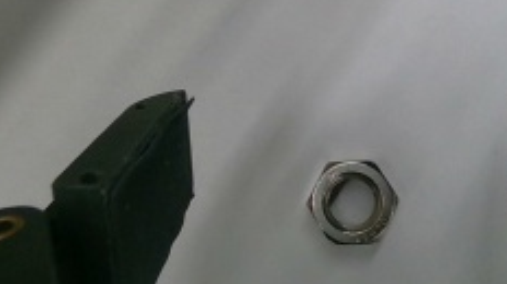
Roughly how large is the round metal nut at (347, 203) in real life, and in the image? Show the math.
Physical span ~ 2.2 cm
Edges: (309, 203), (396, 203)
Apparent span = 396 - 309 = 87 px
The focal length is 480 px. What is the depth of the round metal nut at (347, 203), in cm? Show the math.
Distance = focal length * physical span / apparent span = 480 * 2.2 / 87 = 12.1 cm
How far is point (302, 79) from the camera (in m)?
0.139
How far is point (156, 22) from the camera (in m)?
0.144
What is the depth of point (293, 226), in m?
0.130
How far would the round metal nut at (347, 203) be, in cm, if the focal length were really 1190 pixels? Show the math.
Distance = focal length * physical span / apparent span = 1190 * 2.2 / 87 = 30.1 cm
